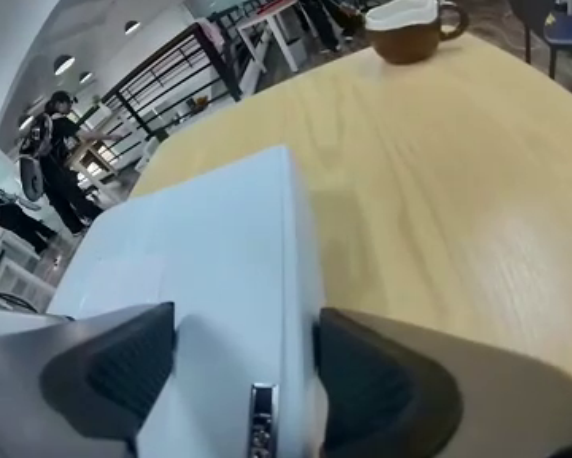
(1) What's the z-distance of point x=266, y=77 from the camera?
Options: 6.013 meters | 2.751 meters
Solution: 2.751 meters
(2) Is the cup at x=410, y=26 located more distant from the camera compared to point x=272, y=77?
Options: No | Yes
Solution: No
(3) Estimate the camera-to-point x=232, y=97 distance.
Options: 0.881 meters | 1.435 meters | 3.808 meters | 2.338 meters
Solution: 2.338 meters
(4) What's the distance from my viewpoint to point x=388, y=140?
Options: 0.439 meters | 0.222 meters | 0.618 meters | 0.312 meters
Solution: 0.222 meters
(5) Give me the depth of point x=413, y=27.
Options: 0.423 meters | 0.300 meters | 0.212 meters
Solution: 0.212 meters
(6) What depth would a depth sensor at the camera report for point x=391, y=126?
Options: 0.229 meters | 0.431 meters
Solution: 0.229 meters
